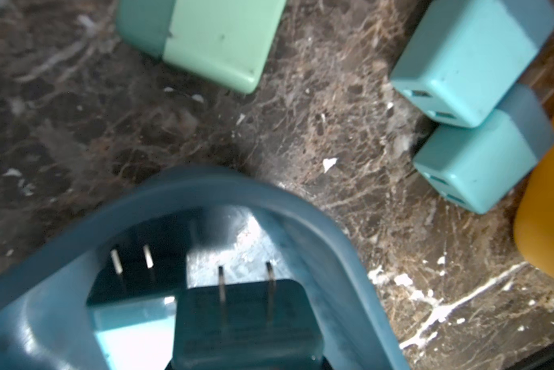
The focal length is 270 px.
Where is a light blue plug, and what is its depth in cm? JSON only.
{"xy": [487, 25], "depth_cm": 10.0}
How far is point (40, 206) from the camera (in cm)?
11.6
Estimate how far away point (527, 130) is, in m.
0.121
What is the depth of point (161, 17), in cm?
7.9
